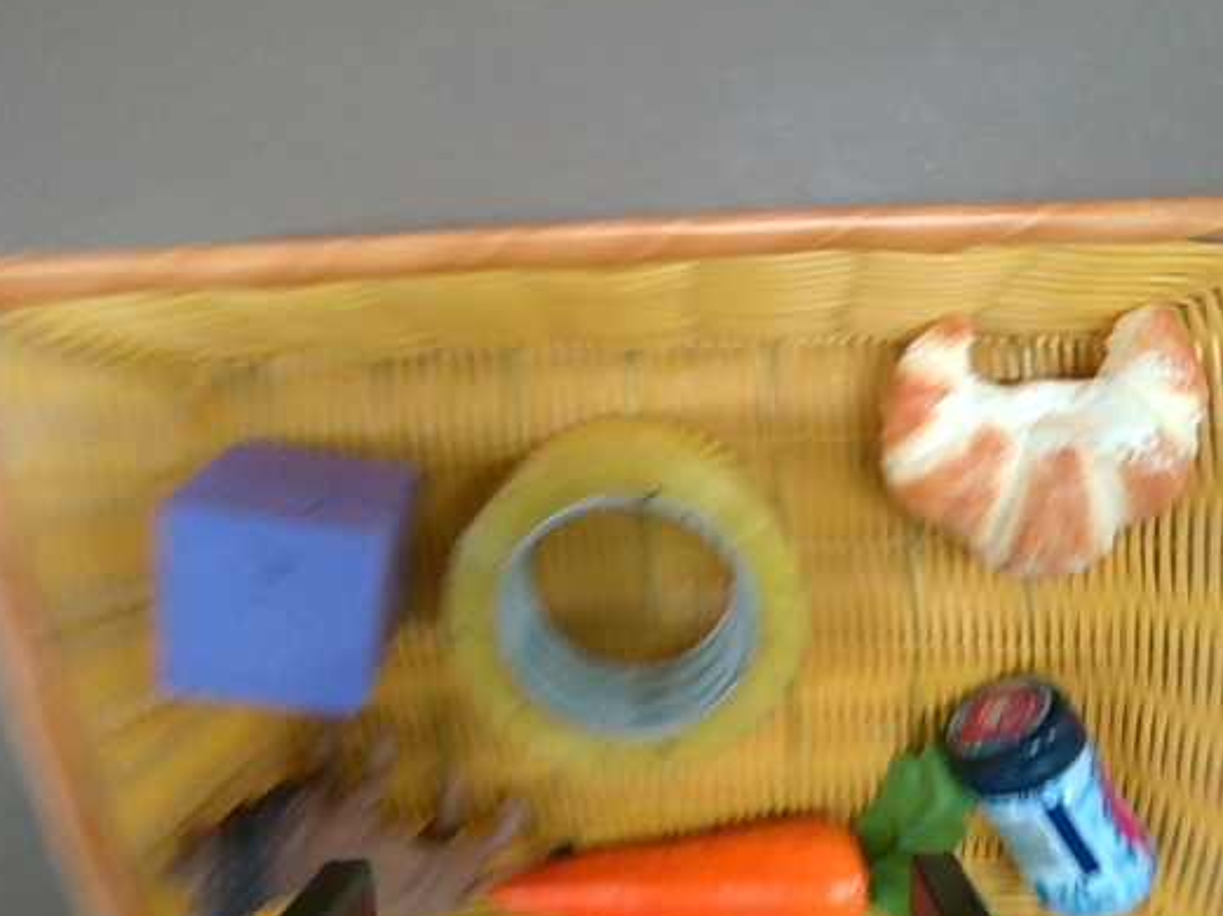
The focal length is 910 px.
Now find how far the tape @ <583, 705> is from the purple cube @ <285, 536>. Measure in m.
Approximately 0.108 m.

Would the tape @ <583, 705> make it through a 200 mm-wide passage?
Yes.

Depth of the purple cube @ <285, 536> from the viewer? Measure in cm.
Approximately 25.4 cm.

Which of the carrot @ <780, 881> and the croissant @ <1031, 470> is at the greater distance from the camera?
The carrot.

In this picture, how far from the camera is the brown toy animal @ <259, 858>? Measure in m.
Approximately 0.294 m.

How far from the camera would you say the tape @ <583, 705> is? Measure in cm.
Approximately 30.3 cm.

